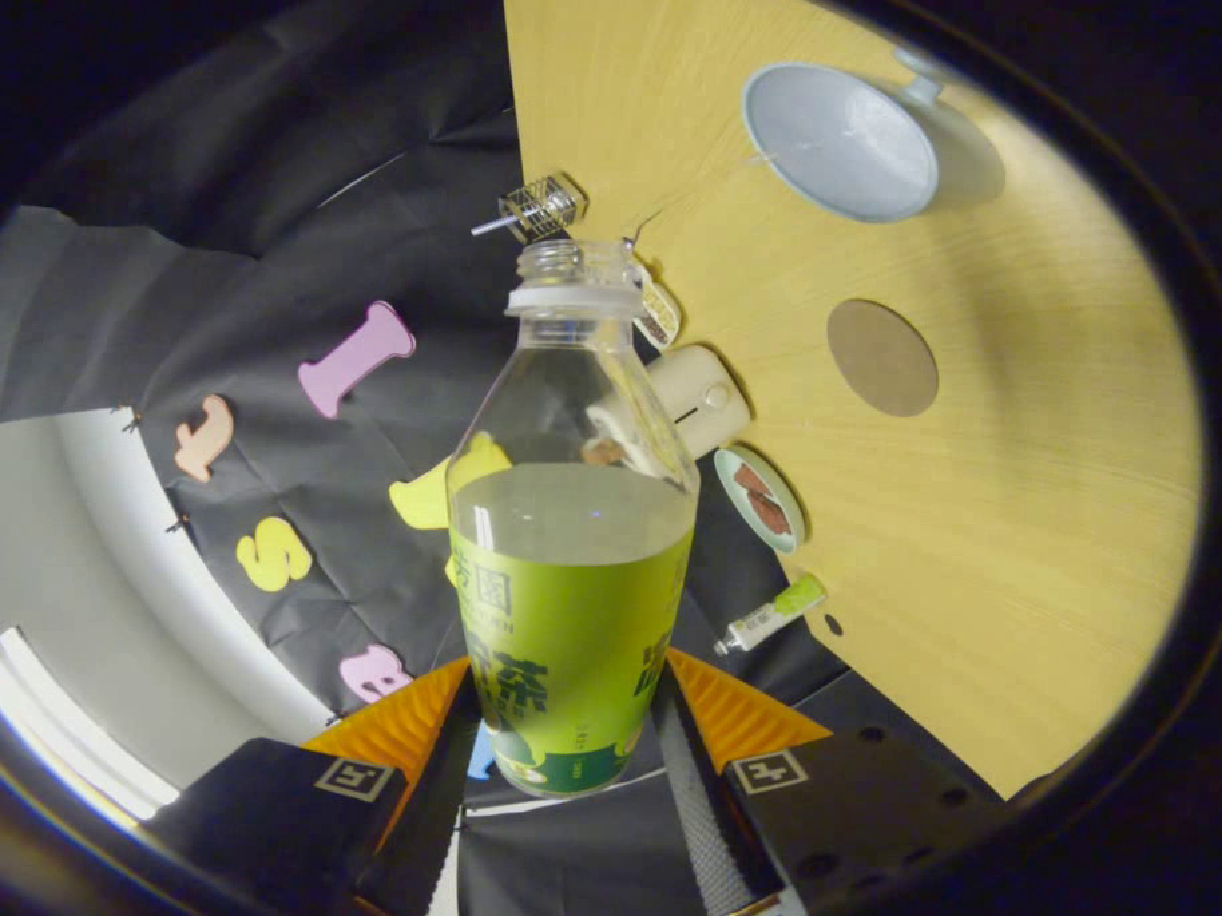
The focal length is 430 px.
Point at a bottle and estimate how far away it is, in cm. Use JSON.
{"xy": [576, 506], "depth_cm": 8.4}
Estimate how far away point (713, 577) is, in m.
0.794
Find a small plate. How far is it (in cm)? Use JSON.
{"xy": [778, 532], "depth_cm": 61.0}
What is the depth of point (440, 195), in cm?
67.2
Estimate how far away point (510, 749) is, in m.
0.111
